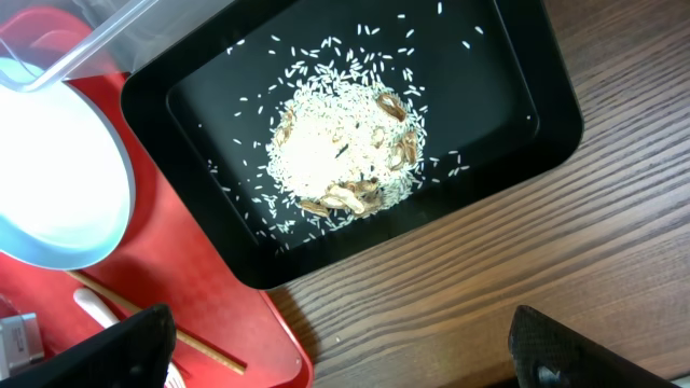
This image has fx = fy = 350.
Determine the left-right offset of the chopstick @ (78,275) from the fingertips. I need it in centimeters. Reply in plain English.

Lining my fingers up with the chopstick @ (78,275) takes a sideways move of 26.4 centimetres left.

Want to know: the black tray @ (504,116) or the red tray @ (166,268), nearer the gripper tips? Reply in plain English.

Considering the black tray @ (504,116) and the red tray @ (166,268), the one nearest the gripper tips turns out to be the black tray.

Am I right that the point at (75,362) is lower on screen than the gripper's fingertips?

Yes.

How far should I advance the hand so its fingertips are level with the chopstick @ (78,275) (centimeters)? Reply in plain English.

To be level with the chopstick @ (78,275), the gripper must still advance 20.6 centimetres.

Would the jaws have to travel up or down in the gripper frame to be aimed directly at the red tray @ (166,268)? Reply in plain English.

To aim directly at the red tray @ (166,268), the end effector must shift, in its own frame, down.

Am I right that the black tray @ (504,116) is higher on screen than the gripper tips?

Yes.

